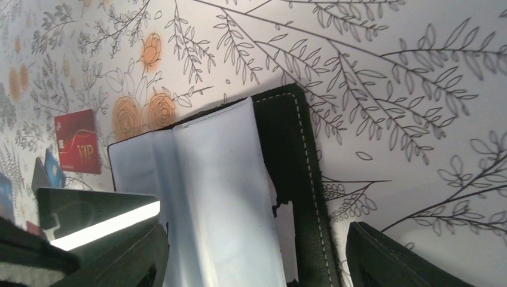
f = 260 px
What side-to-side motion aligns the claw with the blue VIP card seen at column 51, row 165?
About 22.3 cm to the left.
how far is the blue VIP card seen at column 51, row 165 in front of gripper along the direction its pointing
The blue VIP card seen at column 51, row 165 is 15.8 cm ahead.
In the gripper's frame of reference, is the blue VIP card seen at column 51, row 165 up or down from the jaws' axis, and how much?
For the arm to point straight at the blue VIP card seen at column 51, row 165, its up/down shift in the tool frame is 6.4 cm down.
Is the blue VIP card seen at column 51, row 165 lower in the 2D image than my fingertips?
No.
